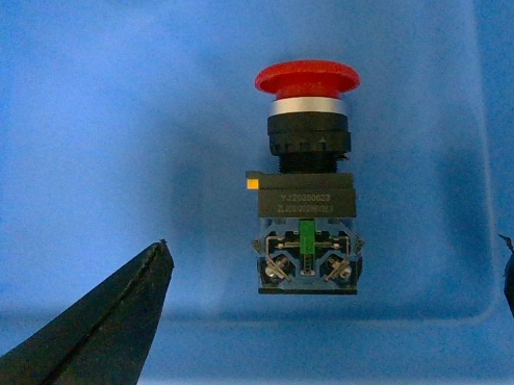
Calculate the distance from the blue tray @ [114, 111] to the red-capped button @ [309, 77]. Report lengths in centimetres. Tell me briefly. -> About 9.1 centimeters, straight-line.
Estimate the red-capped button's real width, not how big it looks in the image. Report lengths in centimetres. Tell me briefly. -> Something like 1.1 centimeters.
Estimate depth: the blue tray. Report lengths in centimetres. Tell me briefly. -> That's 17.5 centimeters.
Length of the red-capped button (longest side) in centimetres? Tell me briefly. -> My estimate is 3.4 centimeters.
